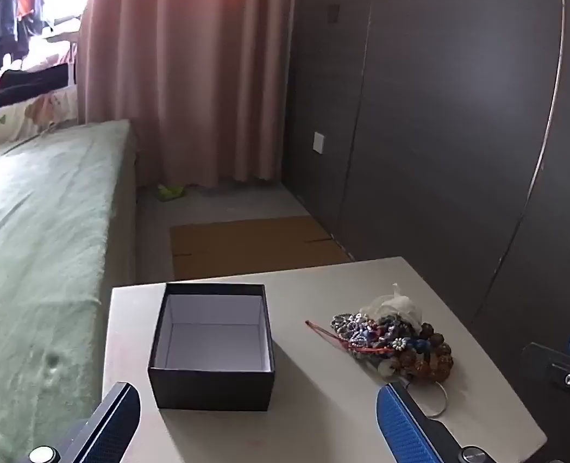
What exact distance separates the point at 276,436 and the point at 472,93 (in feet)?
2.727

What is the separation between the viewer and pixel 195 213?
1.530 metres

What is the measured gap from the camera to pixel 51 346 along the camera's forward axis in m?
0.285

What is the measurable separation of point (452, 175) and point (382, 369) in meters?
0.655

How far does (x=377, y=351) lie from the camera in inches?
11.99

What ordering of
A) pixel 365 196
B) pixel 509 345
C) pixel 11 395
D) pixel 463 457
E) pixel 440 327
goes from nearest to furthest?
pixel 463 457 → pixel 11 395 → pixel 440 327 → pixel 509 345 → pixel 365 196

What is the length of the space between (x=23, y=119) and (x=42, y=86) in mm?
196

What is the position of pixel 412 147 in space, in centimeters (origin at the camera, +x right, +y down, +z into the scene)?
(37.6, -25.9, 92.2)

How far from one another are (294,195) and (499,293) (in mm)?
1276

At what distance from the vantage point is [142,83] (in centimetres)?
139.0

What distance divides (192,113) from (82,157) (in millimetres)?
712

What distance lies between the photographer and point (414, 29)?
0.814 metres

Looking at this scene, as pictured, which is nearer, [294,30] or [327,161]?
[327,161]

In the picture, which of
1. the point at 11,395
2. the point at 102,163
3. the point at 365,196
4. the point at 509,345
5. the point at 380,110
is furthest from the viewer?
the point at 365,196

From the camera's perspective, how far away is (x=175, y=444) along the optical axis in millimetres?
221

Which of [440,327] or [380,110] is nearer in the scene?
[440,327]

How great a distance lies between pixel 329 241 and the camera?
4.645ft

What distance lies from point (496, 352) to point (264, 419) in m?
0.669

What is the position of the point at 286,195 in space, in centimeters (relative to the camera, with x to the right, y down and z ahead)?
(0.7, -19.7, 181.3)

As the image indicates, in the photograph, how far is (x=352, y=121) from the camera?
47.36 inches

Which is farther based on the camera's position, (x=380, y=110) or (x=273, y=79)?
(x=273, y=79)

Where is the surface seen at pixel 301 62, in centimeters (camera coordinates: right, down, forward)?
(9.7, -85.0, 152.3)

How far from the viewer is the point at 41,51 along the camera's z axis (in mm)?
1562
